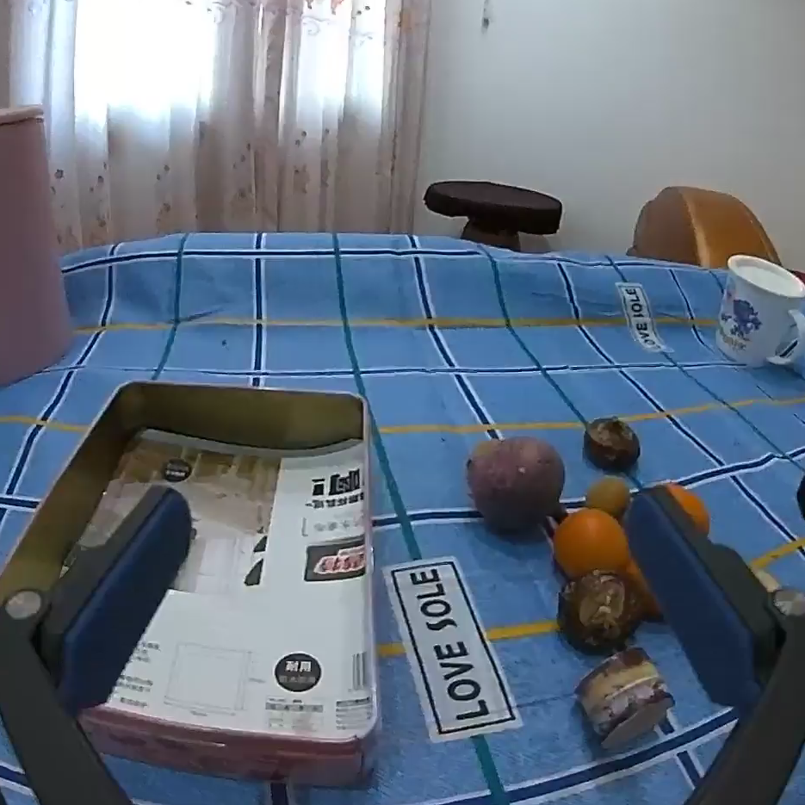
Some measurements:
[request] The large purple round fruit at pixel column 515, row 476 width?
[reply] Approximately 49 mm.
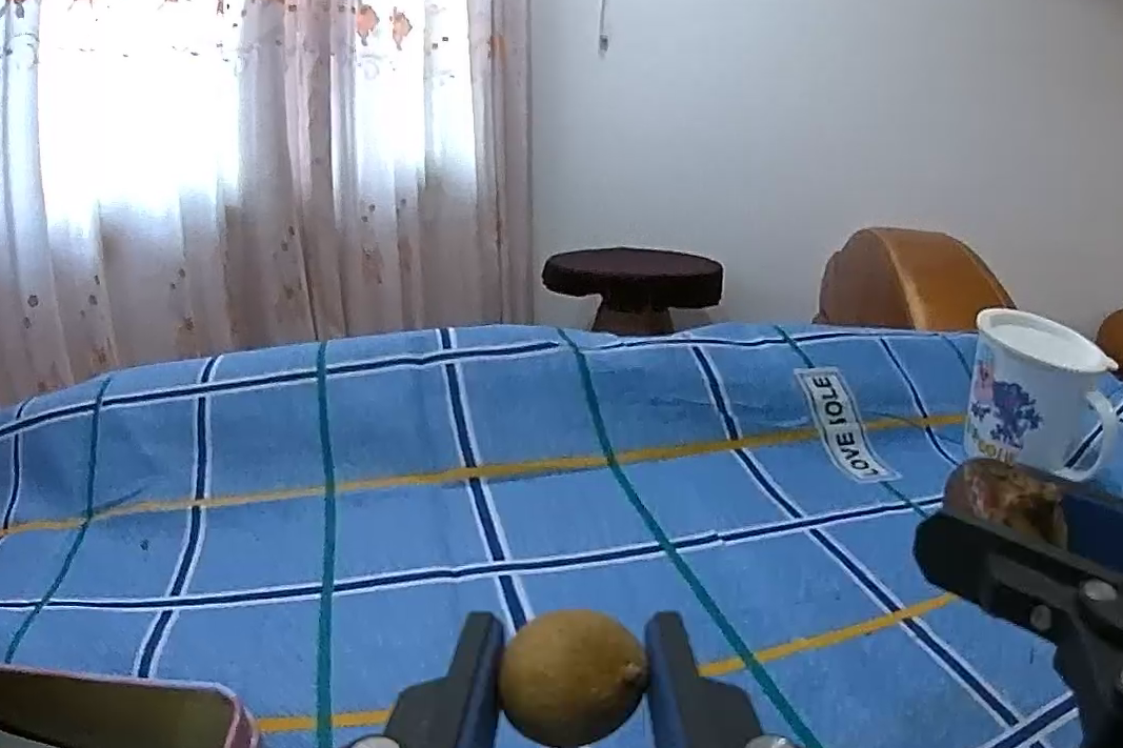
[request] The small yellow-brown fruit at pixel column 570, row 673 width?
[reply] Approximately 25 mm.
